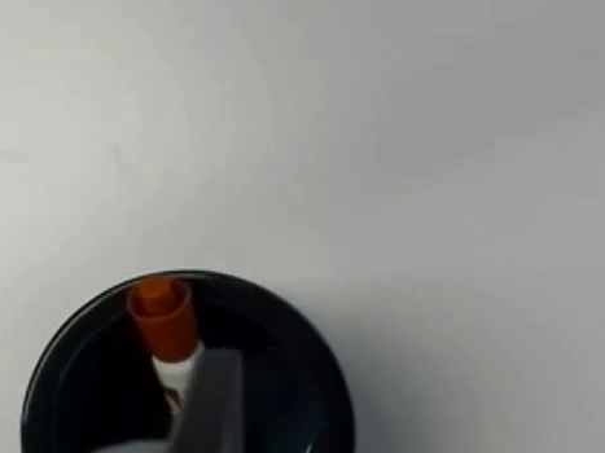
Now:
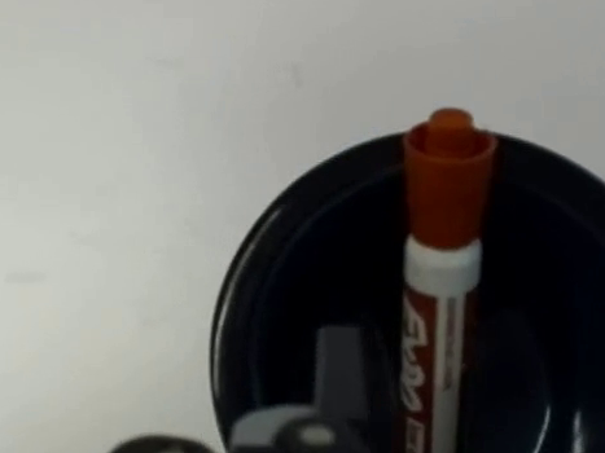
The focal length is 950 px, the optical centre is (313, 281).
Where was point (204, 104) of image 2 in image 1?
[43, 188]
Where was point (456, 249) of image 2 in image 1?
[185, 359]
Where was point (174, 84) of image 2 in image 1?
[18, 174]
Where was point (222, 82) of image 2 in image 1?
[56, 168]
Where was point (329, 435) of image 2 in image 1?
on the gripper
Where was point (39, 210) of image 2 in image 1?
out of view
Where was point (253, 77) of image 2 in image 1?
[79, 161]
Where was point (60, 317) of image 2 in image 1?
out of view
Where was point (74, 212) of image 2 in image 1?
out of view
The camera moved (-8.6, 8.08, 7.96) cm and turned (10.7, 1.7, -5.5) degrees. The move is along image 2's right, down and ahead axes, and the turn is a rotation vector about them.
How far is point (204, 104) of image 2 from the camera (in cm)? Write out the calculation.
Same point in image 1: (43, 188)
Lens distortion: small
Without the rotation = (43, 188) rotated by (-10.7, -1.7, 5.5) degrees = (15, 339)
Shift in y = 339 − 104 = 235 px
Pixels from centre = 339 − 281 = 58 px
Depth = (focal length × move down − pixels from centre × move ahead) ÷ shift = (950 × 8.08 − 58 × 7.96) ÷ 235 = (7676 − 461.68) ÷ 235 = 7214.32 ÷ 235 = 30.7 cm
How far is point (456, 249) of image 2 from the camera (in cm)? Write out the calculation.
Same point in image 1: (185, 359)
Lens distortion: small
Without the rotation = (185, 359) rotated by (-10.7, -1.7, 5.5) degrees = (136, 528)
Shift in x = 136 − 456 = -320 px
Pixels from centre = 136 − 313 = -177 px
Depth = (focal length × move right − pixels from centre × move ahead) ÷ shift = (950 × (-8.6) − (-177) × 7.96) ÷ (-320) = (-8170 − (-1408.92)) ÷ (-320) = -6761.08 ÷ (-320) = 21.1 cm
